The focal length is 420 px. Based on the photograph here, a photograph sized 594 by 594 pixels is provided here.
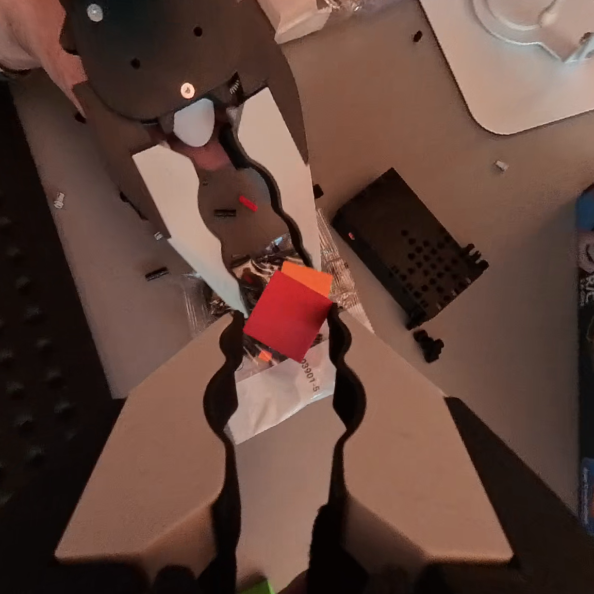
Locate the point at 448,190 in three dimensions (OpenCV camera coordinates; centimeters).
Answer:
(12.5, -8.3, 36.2)

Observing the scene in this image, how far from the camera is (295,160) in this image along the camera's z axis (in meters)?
0.23

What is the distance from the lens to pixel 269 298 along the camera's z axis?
147 millimetres

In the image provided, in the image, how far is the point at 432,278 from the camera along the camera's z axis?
1.021ft

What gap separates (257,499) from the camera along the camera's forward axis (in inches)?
10.65

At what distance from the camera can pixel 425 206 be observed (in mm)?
325

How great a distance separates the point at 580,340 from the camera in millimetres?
338

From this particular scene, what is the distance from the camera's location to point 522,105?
1.289 ft

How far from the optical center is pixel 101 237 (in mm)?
306

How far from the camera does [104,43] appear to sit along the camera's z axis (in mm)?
188
